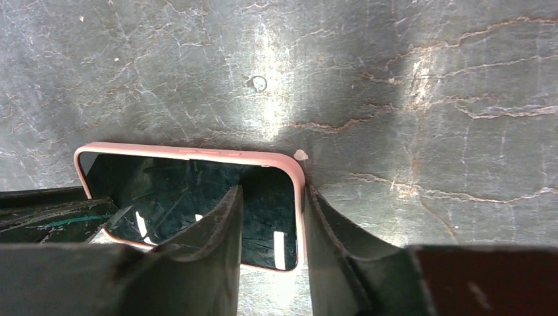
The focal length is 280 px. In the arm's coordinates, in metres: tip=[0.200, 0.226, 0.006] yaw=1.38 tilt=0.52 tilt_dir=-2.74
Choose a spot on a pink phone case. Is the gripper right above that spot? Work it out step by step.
Pink phone case: at (272, 159)
Where the gripper would land: (273, 192)
Error right in the picture ≈ -0.001 m
Error up in the picture ≈ 0.018 m
Picture right, in the arm's axes = (cos(yaw), sin(yaw)) = (cos(1.38), sin(1.38)) = (0.190, 0.982)
Picture up, in the arm's axes = (-sin(yaw), cos(yaw)) = (-0.982, 0.190)
Move = error right * picture right + error up * picture up = -0.001 * (0.190, 0.982) + 0.018 * (-0.982, 0.190) = (-0.018, 0.002) m
Goal = tip + move = (0.200, 0.226) + (-0.018, 0.002) = (0.182, 0.228) m
Distance to move = sqrt((-0.018)^2 + 0.002^2) = 0.018 m
Lined up (within 0.02 m)? 0.018 < 0.02, so yes
